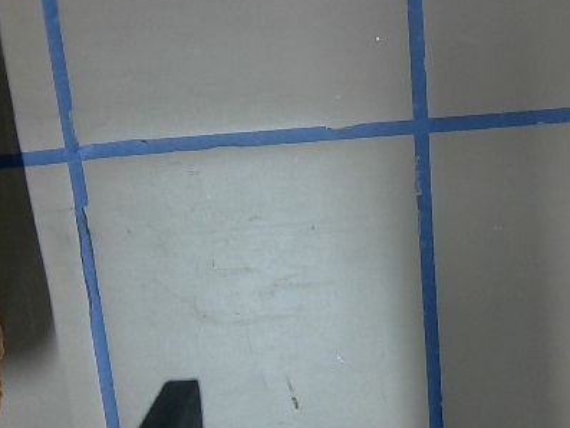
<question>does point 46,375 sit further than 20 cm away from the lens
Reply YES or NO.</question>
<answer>YES</answer>
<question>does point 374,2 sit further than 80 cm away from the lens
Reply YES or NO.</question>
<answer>NO</answer>
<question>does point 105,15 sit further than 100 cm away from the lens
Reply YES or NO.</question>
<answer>NO</answer>
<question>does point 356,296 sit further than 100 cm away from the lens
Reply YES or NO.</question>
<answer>NO</answer>
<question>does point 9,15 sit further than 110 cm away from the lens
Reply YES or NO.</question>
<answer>NO</answer>
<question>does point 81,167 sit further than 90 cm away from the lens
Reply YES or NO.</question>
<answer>NO</answer>
